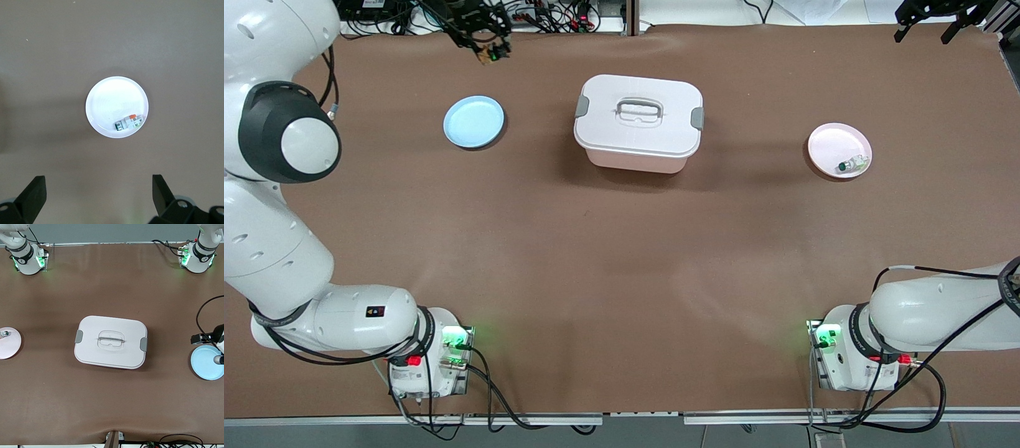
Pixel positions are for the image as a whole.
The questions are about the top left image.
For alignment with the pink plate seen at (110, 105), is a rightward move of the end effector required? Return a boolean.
True
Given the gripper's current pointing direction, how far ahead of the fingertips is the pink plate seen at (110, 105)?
Around 38.2cm.
